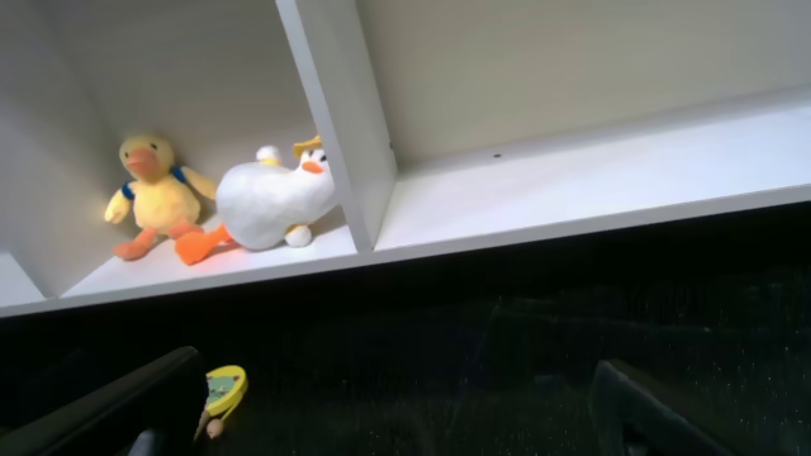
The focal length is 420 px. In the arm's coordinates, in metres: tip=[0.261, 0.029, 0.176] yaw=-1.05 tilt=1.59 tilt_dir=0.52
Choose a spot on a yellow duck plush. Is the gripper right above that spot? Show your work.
Yellow duck plush: at (159, 196)
Spot straight below the gripper: below the image
Gap right in the image: about -0.282 m
Gap up in the image: about 0.325 m
Image right, in the arm's axes = (cos(yaw), sin(yaw)) = (cos(-1.05), sin(-1.05)) = (0.498, -0.867)
Image up, in the arm's axes = (-sin(yaw), cos(yaw)) = (0.867, 0.498)
Move = gap right * image right + gap up * image up = -0.282 * (0.498, -0.867) + 0.325 * (0.867, 0.498) = (0.141, 0.406) m
New position = tip + move = (0.261, 0.029) + (0.141, 0.406) = (0.402, 0.435) m
Distance to move = sqrt(0.141^2 + 0.406^2) = 0.430 m
Lined up (within 0.02 m)? 0.430 >= 0.02, so no
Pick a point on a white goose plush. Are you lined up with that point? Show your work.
White goose plush: at (274, 198)
Spot straight below the gripper: below the image
Gap right in the image: about -0.123 m
Gap up in the image: about 0.239 m
Image right, in the arm's axes = (cos(yaw), sin(yaw)) = (cos(-1.05), sin(-1.05)) = (0.498, -0.867)
Image up, in the arm's axes = (-sin(yaw), cos(yaw)) = (0.867, 0.498)
Move = gap right * image right + gap up * image up = -0.123 * (0.498, -0.867) + 0.239 * (0.867, 0.498) = (0.146, 0.226) m
New position = tip + move = (0.261, 0.029) + (0.146, 0.226) = (0.407, 0.255) m
Distance to move = sqrt(0.146^2 + 0.226^2) = 0.269 m
Lined up (within 0.02 m)? 0.269 >= 0.02, so no
